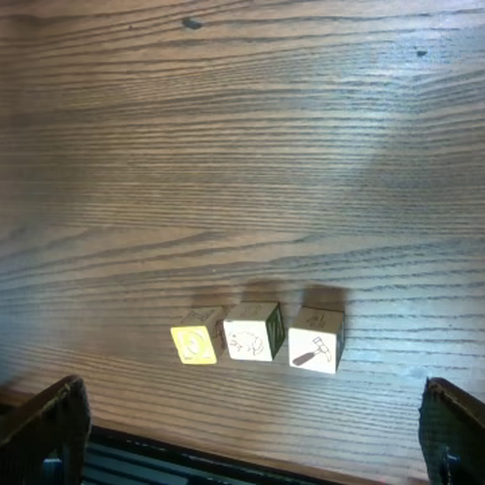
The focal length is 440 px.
Would you mind estimating how wide the hammer-marked block near (317, 328) is? Measure in centimetres. -> 3.3 cm
How much distance separates the camera from the hammer-marked block near (317, 328)? Measure in centimetres. -> 27.3 cm
